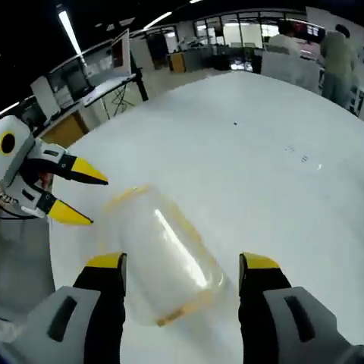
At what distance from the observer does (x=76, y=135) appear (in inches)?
72.01

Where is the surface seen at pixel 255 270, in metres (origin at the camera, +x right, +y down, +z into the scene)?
(0.040, 0.047, 0.070)

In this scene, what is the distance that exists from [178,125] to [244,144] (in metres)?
0.21

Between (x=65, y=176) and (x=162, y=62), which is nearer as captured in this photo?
(x=65, y=176)

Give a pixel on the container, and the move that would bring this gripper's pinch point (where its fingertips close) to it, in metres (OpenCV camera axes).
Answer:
[161, 250], offset (-0.040, 0.050, 0.107)

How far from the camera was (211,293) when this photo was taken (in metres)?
0.18

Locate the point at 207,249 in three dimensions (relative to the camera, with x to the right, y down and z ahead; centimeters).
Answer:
(3.8, 9.9, 22.1)

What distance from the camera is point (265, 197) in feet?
0.83

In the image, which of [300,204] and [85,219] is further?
[300,204]

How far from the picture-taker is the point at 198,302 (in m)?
0.17

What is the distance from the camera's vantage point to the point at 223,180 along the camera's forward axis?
29.6 centimetres

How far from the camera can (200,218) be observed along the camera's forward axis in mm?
257

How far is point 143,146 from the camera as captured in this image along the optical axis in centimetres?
43.3

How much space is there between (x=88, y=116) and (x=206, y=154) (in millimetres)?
2568

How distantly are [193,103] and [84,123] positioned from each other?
2240mm

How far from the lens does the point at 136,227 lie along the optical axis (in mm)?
271

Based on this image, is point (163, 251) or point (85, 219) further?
point (163, 251)

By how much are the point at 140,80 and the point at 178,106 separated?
0.42 metres
